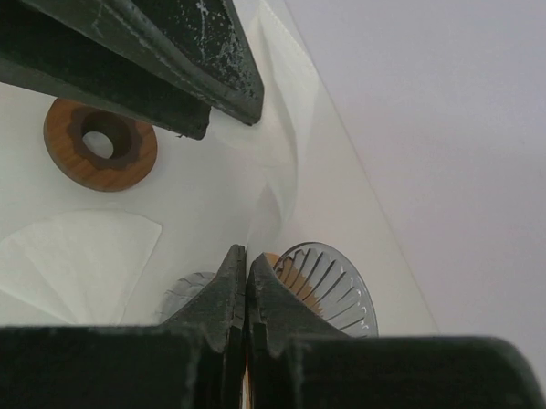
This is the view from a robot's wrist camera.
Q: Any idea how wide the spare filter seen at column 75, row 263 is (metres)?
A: 0.10 metres
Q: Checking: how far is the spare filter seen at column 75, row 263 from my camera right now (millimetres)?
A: 328 millimetres
